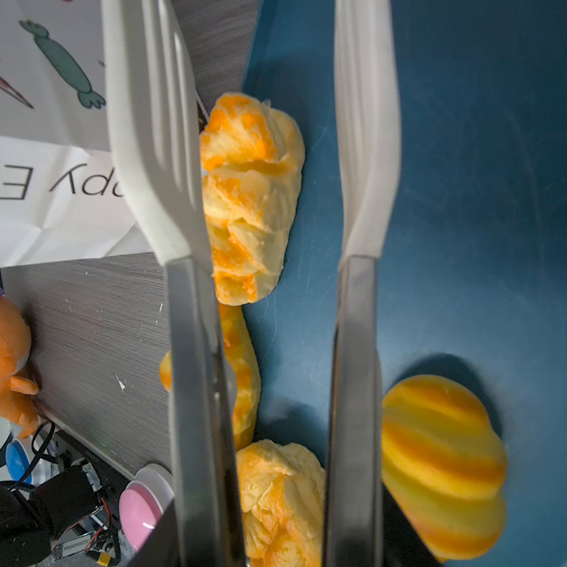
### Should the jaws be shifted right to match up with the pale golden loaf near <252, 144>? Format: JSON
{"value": false}

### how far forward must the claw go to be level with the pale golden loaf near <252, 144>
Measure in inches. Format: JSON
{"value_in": 4.5}

